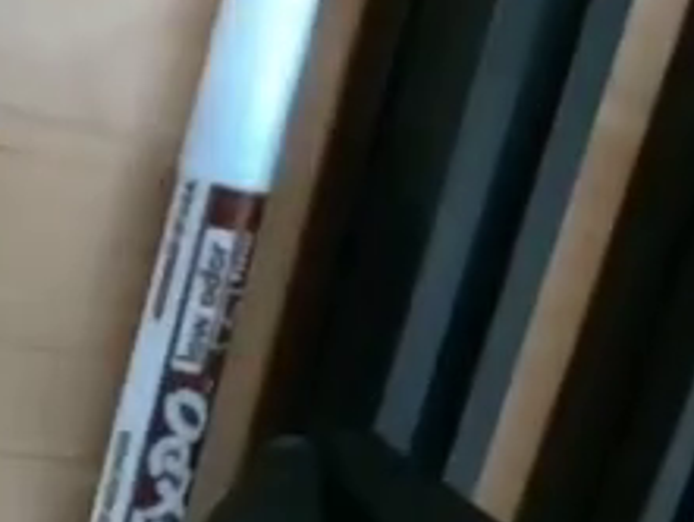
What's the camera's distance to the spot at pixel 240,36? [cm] Around 9.4 cm.
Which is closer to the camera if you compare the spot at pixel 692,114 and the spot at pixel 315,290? The spot at pixel 315,290.
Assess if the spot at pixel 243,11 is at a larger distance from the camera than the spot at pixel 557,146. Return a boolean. False
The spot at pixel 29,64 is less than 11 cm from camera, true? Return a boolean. True
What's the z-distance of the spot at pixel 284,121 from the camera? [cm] Around 9.7 cm.
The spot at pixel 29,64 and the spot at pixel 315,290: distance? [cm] Around 4.1 cm.
